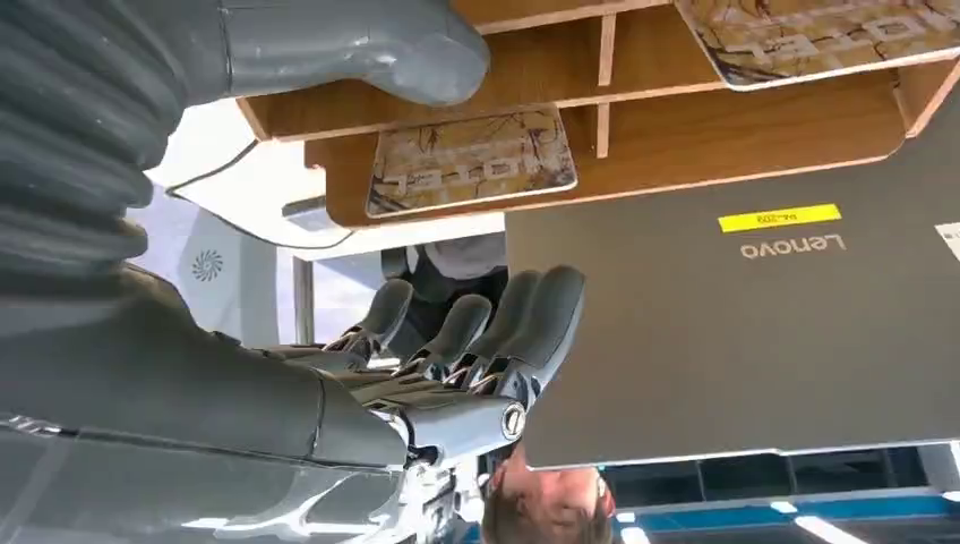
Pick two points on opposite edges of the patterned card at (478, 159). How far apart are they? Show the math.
True span: about 5.5 cm
Endpoints: (371, 176), (568, 146)
Span in the image = sqrt((568 - 371)^2 + (176 - 146)^2) = 199 px
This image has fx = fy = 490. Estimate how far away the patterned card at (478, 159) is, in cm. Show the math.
Depth = focal length * true span / span in the image = 490 * 5.5 / 199 = 13.5 cm
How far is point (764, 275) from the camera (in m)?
0.299
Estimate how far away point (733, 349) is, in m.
0.279
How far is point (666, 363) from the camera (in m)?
0.281
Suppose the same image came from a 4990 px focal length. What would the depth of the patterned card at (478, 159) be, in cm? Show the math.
Depth = focal length * true span / span in the image = 4990 * 5.5 / 199 = 137.9 cm
